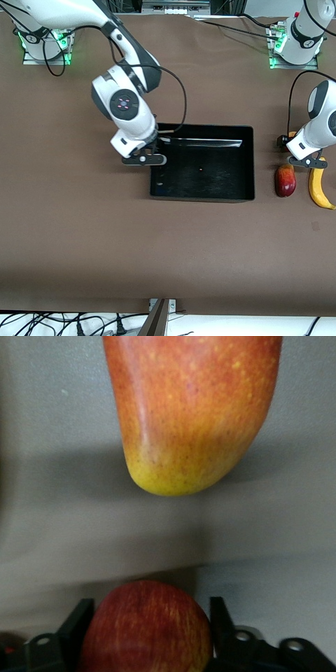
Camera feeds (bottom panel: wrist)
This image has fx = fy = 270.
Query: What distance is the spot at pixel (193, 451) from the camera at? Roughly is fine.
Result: 9 centimeters
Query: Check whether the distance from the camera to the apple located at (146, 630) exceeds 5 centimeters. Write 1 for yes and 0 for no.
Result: 1
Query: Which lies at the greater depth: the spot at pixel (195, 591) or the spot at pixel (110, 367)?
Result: The spot at pixel (195, 591)
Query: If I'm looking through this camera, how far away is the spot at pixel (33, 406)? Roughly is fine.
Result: 13 centimeters
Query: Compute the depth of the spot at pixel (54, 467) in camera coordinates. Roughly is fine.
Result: 14 centimeters
